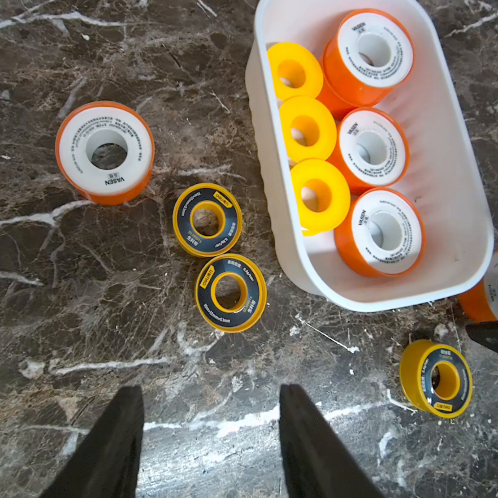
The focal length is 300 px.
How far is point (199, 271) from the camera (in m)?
0.248
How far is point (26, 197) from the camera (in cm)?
23.4
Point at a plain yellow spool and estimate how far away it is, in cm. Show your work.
Position in the image: (315, 175)
Edge pixels: (315, 159), (329, 230)
Size in the image = sqrt((329 - 315)**2 + (230 - 159)**2) = 72 px
Real size ~ 5.6 cm
Depth = focal length * real size / size in the image = 300 * 5.6 / 72 = 23.3 cm
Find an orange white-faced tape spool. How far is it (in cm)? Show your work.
Position in the image: (103, 123)
Edge pixels: (104, 101), (104, 204)
Size in the image = 204 - 101 = 103 px
Real size ~ 7.6 cm
Depth = focal length * real size / size in the image = 300 * 7.6 / 103 = 22.1 cm
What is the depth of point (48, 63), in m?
0.256
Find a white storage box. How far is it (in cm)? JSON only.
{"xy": [303, 7], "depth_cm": 25.9}
